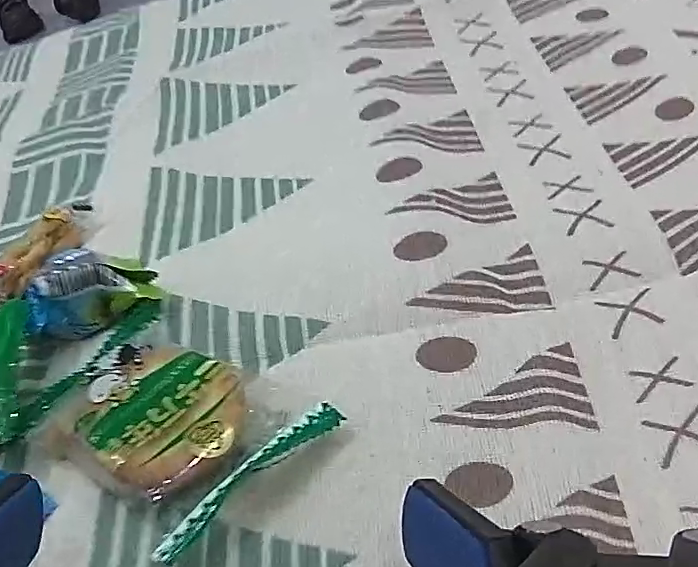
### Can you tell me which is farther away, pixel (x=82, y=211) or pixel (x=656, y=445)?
Pixel (x=82, y=211) is further.

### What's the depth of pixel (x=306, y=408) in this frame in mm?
The camera is 219 mm from pixel (x=306, y=408).

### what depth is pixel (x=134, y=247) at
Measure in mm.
I'd say 292 mm.

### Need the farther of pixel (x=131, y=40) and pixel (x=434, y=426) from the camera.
My answer is pixel (x=131, y=40).

